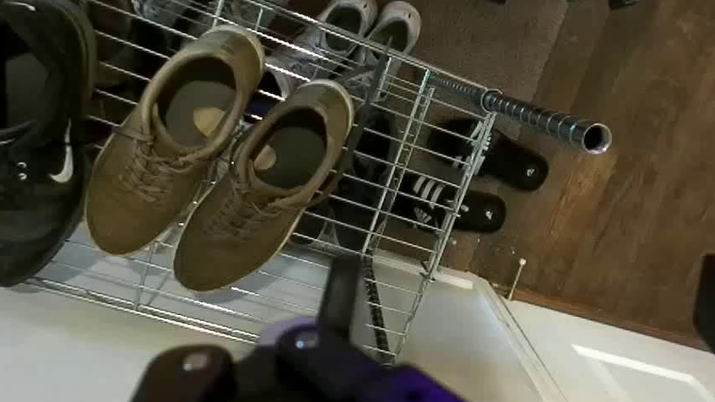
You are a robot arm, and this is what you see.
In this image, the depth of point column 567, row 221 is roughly 146.3 cm.
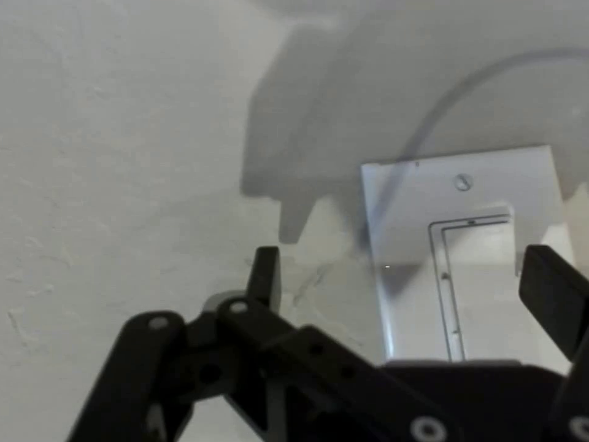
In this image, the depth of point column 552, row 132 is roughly 18.5 cm.
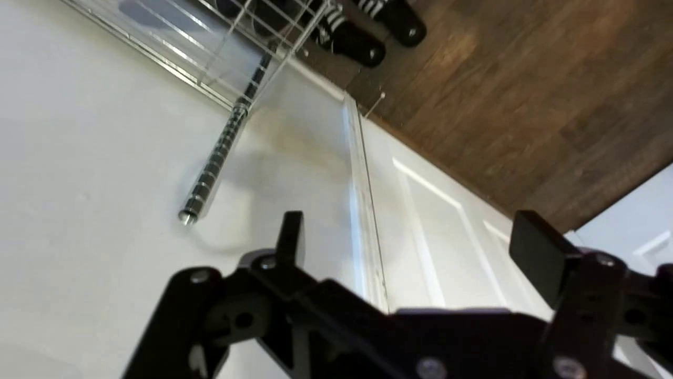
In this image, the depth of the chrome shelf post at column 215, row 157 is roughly 58.5 cm.
